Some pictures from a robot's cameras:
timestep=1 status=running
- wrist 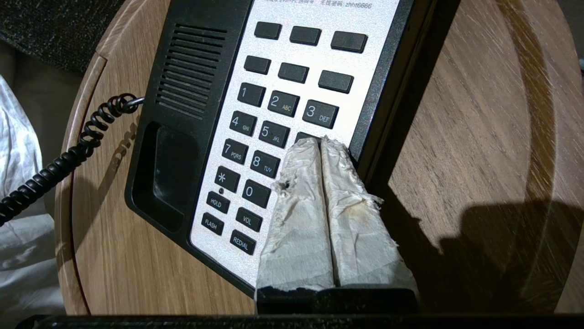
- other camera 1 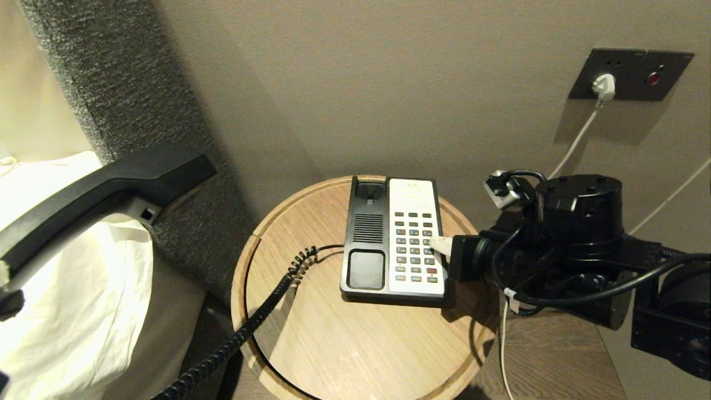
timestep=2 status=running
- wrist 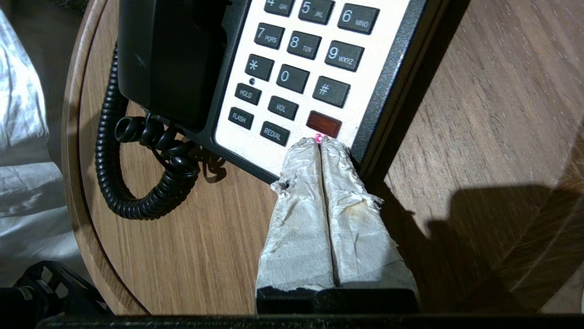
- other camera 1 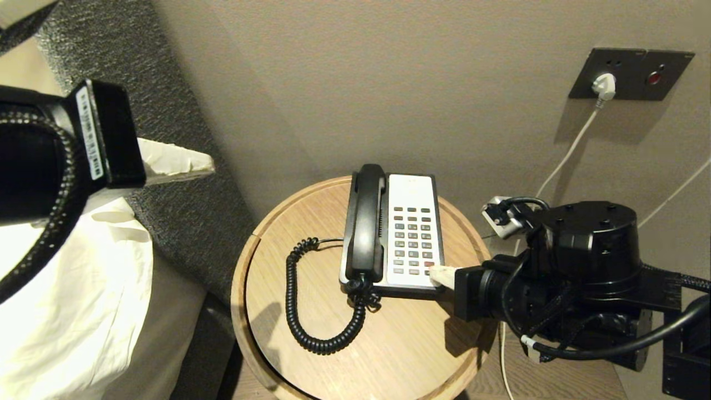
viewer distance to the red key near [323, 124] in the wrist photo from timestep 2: 126 mm
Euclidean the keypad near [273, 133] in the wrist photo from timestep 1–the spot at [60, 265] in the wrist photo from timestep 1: 265 mm
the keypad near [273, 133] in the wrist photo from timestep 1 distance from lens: 139 mm
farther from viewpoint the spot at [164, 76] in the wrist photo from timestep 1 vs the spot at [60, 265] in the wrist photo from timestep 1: the spot at [60, 265] in the wrist photo from timestep 1
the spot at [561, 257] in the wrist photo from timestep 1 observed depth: 113 mm
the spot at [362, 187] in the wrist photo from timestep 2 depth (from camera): 95 mm
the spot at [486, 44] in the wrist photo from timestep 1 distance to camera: 141 mm
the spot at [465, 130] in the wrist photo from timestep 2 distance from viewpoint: 131 mm
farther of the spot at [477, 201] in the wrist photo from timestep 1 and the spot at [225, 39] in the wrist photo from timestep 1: the spot at [225, 39] in the wrist photo from timestep 1
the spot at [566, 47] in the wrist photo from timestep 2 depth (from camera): 118 mm
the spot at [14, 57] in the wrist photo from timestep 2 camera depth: 357 mm
